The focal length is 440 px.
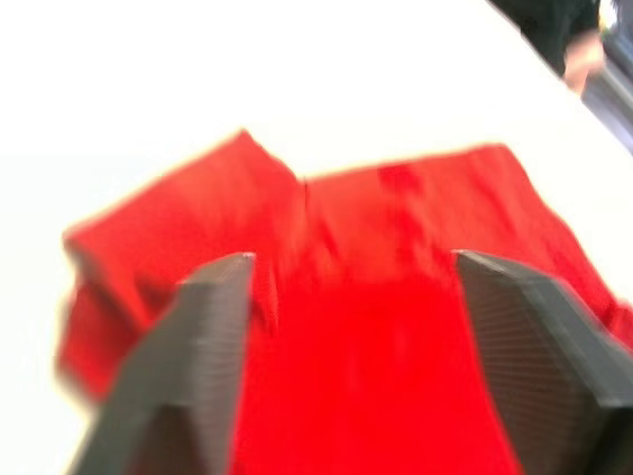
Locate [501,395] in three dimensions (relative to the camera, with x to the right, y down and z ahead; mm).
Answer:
(34, 29, 82)

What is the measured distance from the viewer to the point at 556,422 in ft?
0.216

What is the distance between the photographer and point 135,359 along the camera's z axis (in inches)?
2.47

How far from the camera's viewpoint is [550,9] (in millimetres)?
867

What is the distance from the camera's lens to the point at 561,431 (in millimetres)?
65

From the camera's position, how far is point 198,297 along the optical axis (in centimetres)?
7.4

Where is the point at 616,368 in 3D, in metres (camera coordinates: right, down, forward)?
(0.041, 0.018, 0.061)

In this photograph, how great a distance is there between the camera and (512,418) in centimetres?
7.8

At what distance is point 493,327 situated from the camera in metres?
0.086

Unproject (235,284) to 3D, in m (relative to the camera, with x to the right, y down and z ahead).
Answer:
(-0.016, 0.009, 0.084)

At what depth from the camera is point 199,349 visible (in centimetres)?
6.3

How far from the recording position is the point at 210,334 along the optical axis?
0.221 ft
